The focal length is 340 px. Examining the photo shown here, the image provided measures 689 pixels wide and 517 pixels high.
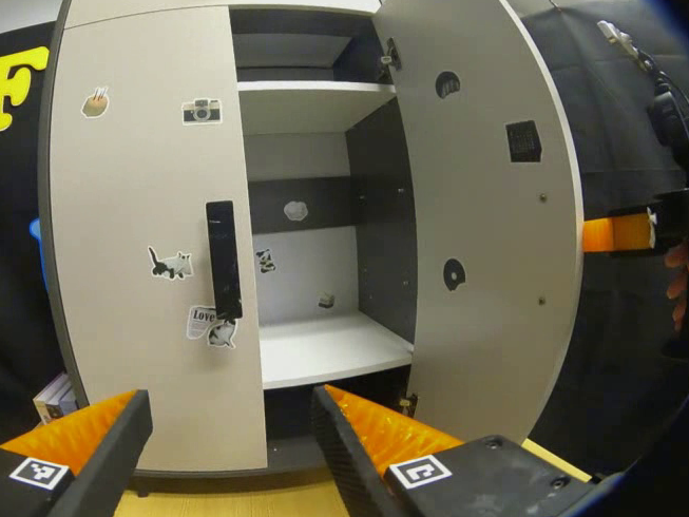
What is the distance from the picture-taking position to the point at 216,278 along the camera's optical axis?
13.64 inches

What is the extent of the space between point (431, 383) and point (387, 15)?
0.611 meters

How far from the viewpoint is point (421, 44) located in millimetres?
349

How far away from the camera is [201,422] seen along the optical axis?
408mm

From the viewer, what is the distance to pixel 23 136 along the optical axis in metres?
0.509

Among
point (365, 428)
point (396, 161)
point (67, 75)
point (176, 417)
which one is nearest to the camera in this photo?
point (365, 428)

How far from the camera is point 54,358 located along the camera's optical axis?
2.084 ft

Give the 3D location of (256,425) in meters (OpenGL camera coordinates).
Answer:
(-0.108, -0.285, -0.437)

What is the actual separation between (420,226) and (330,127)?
330 millimetres

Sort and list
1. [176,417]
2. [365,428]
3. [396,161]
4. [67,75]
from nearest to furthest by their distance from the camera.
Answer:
1. [365,428]
2. [67,75]
3. [176,417]
4. [396,161]

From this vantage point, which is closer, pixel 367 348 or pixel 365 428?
pixel 365 428

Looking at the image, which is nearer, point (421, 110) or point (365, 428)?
point (365, 428)

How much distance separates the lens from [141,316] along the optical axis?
1.160ft

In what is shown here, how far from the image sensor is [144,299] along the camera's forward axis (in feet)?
1.153

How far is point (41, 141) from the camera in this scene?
0.268m

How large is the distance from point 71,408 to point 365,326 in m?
0.594

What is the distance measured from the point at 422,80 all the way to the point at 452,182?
0.153 meters

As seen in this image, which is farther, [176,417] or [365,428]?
[176,417]

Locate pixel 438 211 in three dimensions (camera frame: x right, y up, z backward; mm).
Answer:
(125, 65, -427)

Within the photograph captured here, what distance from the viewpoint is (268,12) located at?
0.374m

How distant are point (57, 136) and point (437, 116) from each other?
481 mm

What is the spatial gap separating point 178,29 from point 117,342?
19.50 inches

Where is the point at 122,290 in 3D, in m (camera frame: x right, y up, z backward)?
(-0.261, -0.050, -0.340)
